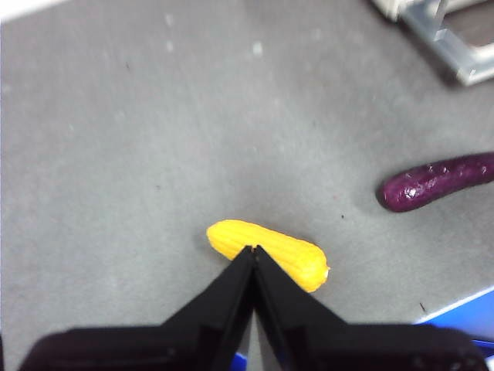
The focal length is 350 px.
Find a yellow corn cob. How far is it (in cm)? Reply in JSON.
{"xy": [301, 258], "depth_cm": 34.0}
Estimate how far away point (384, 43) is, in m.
0.505
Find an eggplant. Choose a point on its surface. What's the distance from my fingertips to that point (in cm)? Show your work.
Where the fingertips would meet: at (255, 270), depth: about 12.3 cm
Eggplant: at (415, 187), depth: about 35.9 cm
Forward = object depth - fingertip depth = 35.9 - 12.3 = 23.6 cm
Right of the fingertips: about 16.5 cm
Down from the fingertips: about -2.8 cm
Total distance = sqrt(forward^2 + right^2 + down^2) = sqrt(23.6^2 + 16.5^2 + (-2.8)^2) = 28.9 cm
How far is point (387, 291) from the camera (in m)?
0.351
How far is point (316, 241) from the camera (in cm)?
38.6
